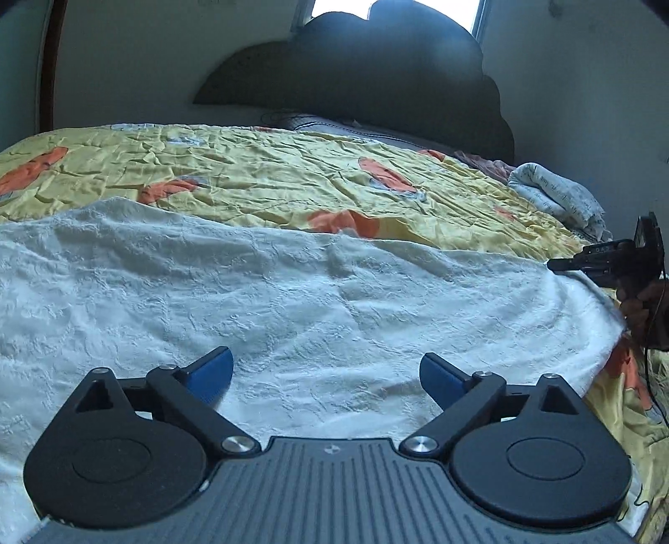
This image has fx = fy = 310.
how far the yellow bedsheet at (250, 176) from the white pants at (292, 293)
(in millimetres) I'd say 253 millimetres.
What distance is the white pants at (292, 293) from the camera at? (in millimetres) I'd estimate 171 millimetres.
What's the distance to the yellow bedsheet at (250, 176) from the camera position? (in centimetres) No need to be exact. 37 centimetres from the camera.
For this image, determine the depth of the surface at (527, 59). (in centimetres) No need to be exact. Roughly 143 centimetres.
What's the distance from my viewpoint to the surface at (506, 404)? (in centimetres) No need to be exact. Approximately 8 centimetres.
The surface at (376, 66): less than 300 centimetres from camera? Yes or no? Yes
